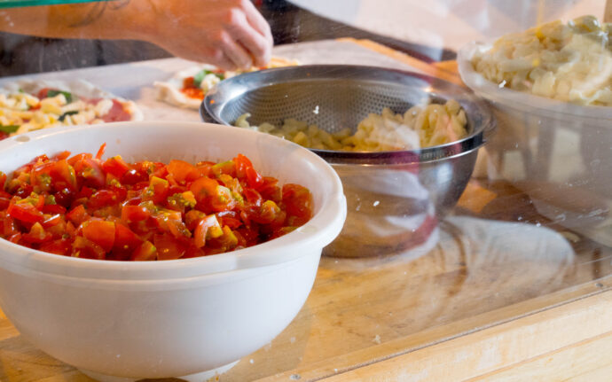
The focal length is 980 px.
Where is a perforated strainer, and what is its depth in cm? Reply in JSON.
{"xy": [365, 177], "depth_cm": 104.3}
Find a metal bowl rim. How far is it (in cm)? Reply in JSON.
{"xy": [367, 155], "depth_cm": 103.0}
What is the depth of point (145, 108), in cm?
108.5
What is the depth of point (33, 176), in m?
0.941
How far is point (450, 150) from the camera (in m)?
1.051
